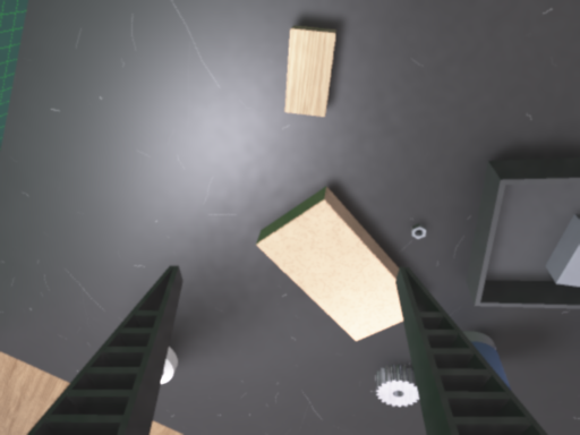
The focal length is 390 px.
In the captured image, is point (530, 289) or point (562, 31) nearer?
point (562, 31)

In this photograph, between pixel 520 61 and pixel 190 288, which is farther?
pixel 190 288

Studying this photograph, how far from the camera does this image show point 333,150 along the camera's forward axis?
1.201 ft

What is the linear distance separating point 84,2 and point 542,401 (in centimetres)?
68.5

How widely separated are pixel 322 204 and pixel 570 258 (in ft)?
0.765

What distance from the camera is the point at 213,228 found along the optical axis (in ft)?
1.431

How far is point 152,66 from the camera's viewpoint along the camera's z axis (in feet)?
1.138

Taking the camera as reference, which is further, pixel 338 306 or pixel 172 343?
pixel 172 343

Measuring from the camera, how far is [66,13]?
0.332 metres

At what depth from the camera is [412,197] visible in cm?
38.1

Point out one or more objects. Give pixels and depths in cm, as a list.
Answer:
- gear (397, 385): 50.4 cm
- block (309, 69): 31.2 cm
- box (335, 264): 40.5 cm
- nut (418, 233): 40.0 cm

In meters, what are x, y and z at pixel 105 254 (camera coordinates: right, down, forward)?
(-0.227, 0.045, 0.482)

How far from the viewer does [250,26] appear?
1.043ft

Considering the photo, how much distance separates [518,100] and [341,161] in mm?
153

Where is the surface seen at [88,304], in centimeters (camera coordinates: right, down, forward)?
(-27.7, 11.9, 53.9)

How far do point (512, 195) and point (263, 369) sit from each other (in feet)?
1.305

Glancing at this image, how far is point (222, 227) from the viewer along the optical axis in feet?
1.423

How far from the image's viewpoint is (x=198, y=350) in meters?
0.561
